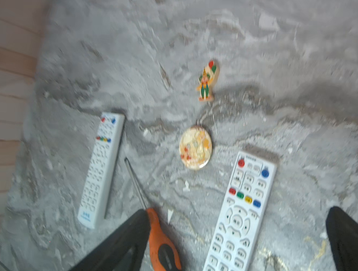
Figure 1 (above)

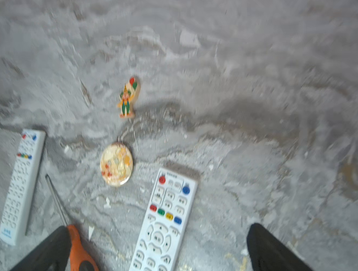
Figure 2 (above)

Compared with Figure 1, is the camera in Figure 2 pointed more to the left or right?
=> right
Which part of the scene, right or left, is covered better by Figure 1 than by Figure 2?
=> left
